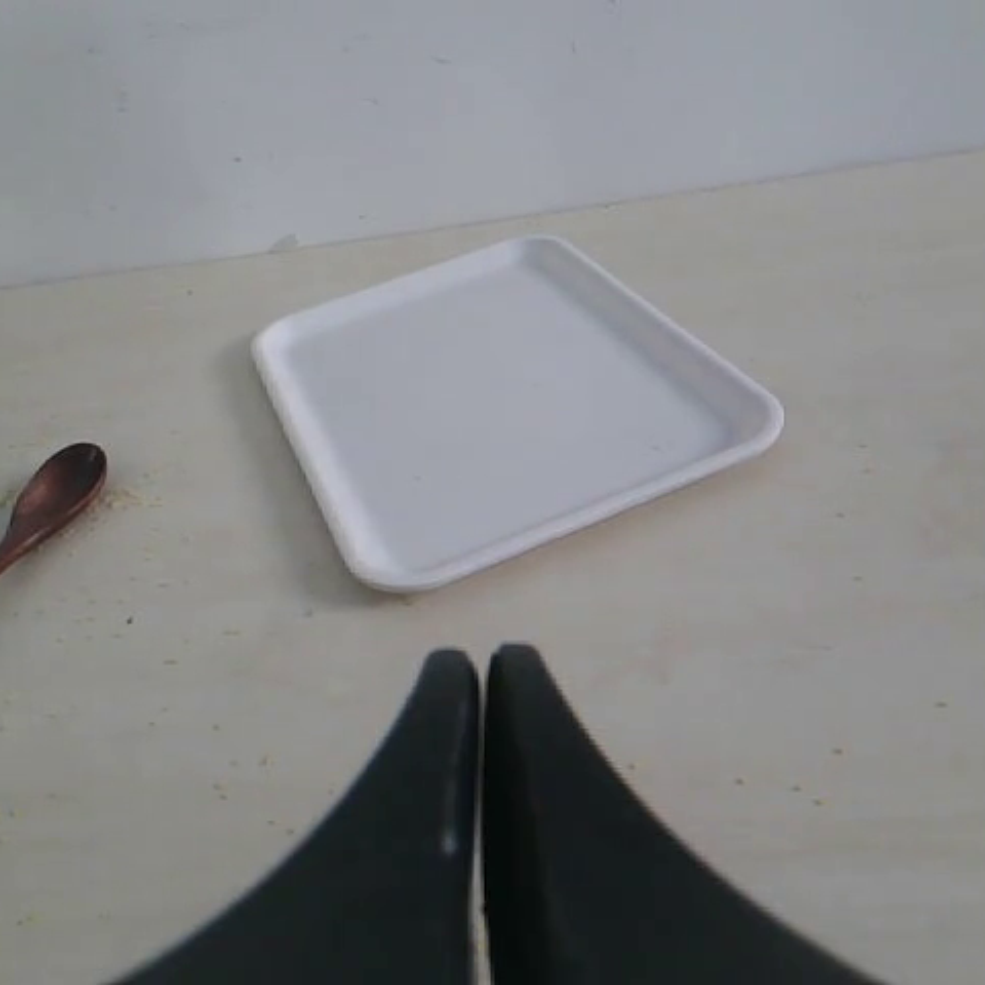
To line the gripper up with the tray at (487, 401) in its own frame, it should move 0.5 cm right and 7.8 cm down.
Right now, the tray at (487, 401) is 37.7 cm from the gripper tips.
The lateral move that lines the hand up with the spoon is 19.3 cm left.
